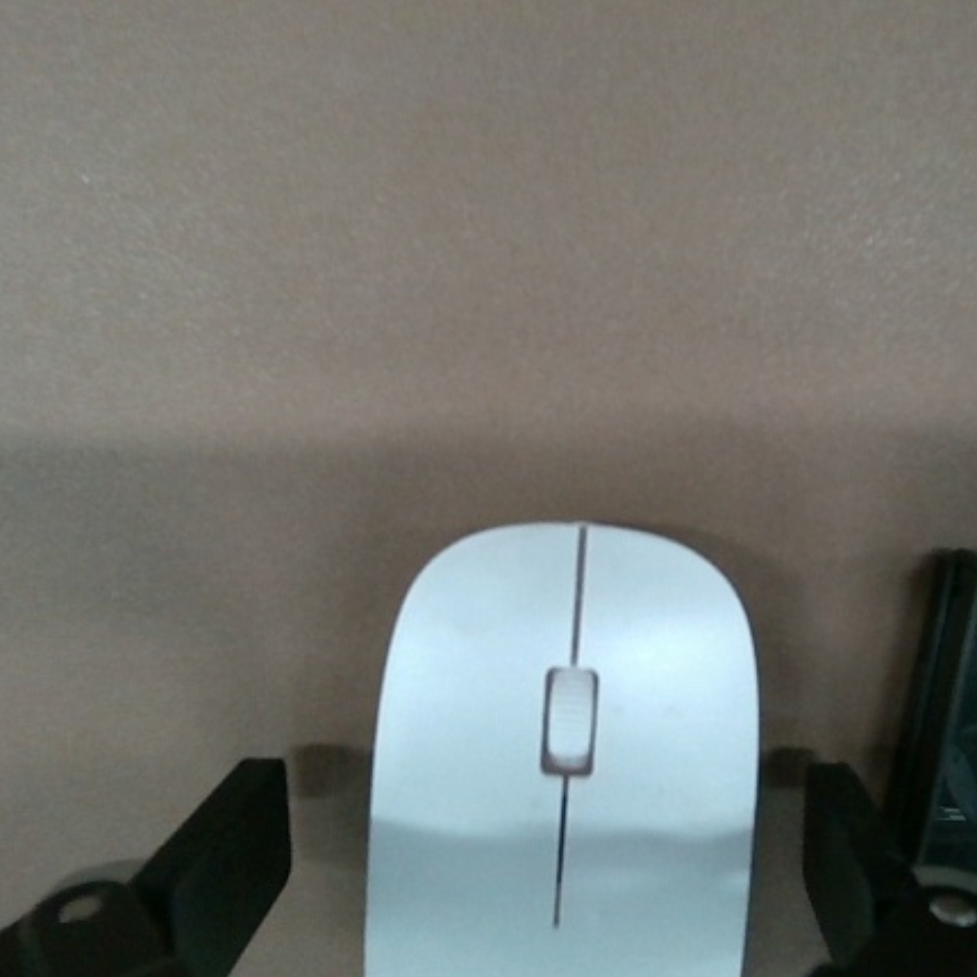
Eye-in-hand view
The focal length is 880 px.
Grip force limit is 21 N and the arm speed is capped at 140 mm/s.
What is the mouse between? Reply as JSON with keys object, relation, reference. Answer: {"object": "mouse", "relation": "between", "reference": "gripper fingers"}
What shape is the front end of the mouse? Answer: The front end of the mouse is rounded.
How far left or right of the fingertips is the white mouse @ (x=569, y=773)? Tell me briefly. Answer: 0.2 inches right, more or less.
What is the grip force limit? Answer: 21 N
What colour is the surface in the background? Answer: The surface is brown.
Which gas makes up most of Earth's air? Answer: Nitrogen makes up most of Earth's air.
